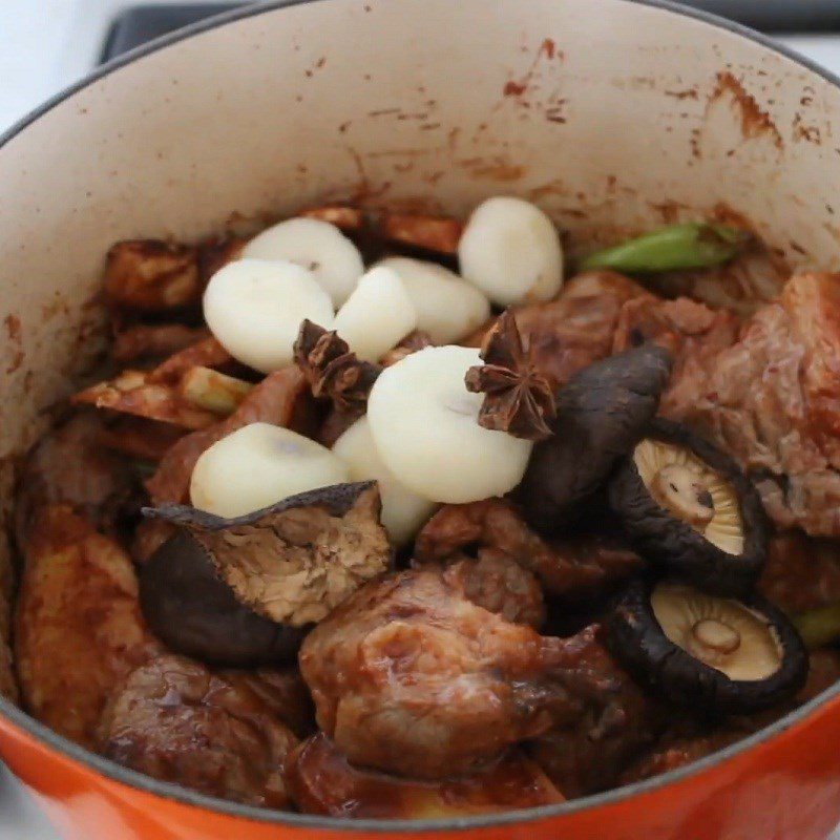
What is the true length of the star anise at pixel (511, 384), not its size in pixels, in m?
0.027
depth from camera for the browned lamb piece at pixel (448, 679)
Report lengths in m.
0.367
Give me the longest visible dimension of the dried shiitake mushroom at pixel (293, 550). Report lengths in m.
0.057
